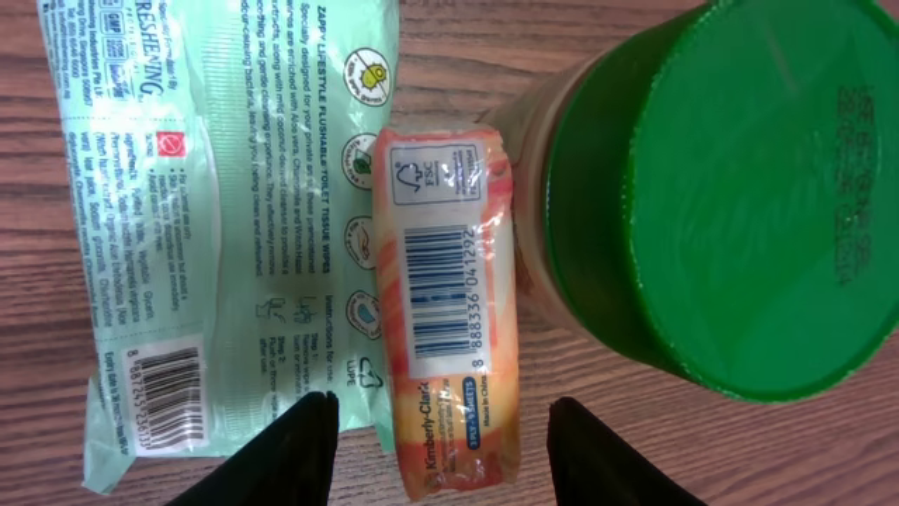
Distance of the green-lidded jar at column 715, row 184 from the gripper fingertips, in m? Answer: 0.066
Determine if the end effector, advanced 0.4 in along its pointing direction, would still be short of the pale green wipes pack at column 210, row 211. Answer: Yes
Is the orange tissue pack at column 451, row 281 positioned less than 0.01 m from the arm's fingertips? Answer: No
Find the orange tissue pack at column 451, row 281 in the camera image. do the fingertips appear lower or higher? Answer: Lower
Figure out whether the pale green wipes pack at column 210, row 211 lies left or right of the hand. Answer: left
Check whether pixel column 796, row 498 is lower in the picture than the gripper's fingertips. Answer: Yes
